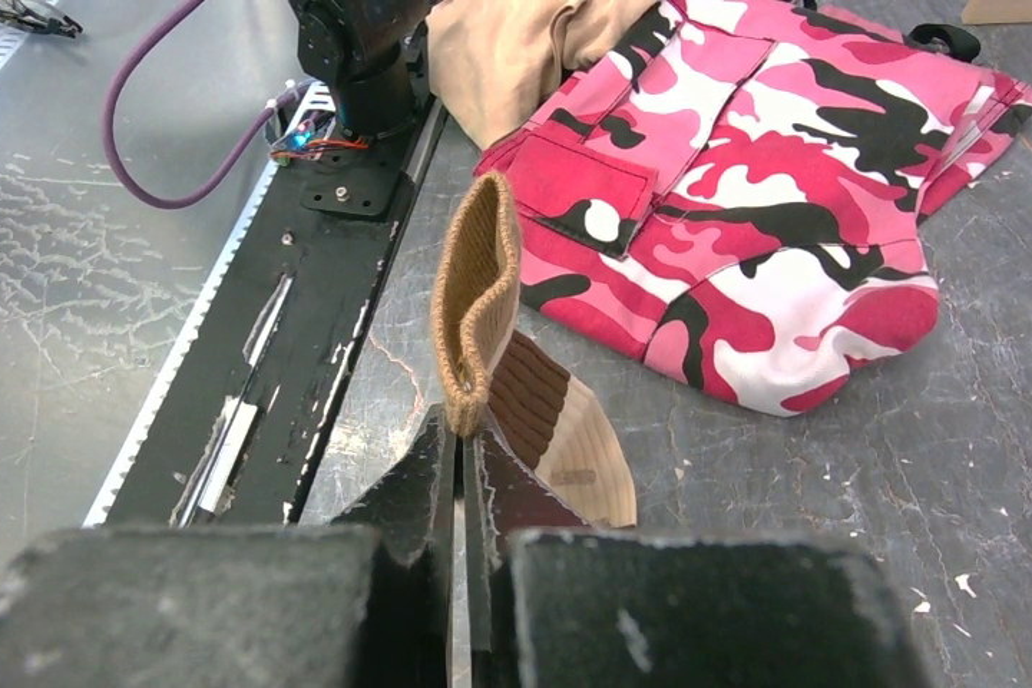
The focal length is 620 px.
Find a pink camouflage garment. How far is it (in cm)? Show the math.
Pixel: (731, 168)
Edge pixels: (556, 94), (926, 267)
Size in pixels = √((926 - 556)² + (267 - 94)²) = 408 px
True size ≈ 25.7 cm
Distance from the camera = focal length · true size / size in pixels = 620 · 25.7 / 408 = 39.1 cm
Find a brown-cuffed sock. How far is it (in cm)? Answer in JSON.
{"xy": [473, 359], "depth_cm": 12.3}
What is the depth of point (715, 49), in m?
0.444
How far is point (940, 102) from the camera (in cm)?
38.9
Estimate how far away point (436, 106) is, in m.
0.511
